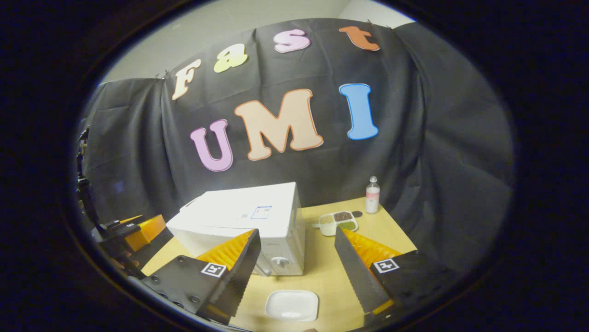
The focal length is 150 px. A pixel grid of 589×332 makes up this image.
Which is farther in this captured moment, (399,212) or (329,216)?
(399,212)

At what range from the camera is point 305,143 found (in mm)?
687

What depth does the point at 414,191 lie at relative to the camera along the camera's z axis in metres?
0.712

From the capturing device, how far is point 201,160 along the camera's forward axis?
2.486 feet

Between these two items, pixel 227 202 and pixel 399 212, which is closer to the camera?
pixel 227 202

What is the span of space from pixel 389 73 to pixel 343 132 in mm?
524

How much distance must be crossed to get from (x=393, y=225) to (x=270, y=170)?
659 millimetres

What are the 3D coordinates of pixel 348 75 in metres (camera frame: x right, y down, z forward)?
(0.267, -0.538, 0.561)

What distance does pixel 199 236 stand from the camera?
0.966 ft

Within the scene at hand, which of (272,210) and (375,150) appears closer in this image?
(272,210)

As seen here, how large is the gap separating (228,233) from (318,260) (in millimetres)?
328

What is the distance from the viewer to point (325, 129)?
665 millimetres

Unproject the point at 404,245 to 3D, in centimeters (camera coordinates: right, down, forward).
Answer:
(39.9, 31.1, 35.7)

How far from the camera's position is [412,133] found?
0.636m

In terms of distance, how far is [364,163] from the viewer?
71.2 cm

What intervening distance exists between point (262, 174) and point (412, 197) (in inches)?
37.72

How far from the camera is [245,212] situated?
0.370 meters

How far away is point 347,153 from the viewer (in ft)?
2.295

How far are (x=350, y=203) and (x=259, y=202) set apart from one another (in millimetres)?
540

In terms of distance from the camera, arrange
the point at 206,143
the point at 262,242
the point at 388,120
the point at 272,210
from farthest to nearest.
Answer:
the point at 206,143, the point at 388,120, the point at 272,210, the point at 262,242

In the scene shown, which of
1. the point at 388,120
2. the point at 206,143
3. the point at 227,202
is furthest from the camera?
the point at 206,143

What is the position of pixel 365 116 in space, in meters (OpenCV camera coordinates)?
(0.352, -0.304, 0.628)

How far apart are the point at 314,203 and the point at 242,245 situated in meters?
0.708
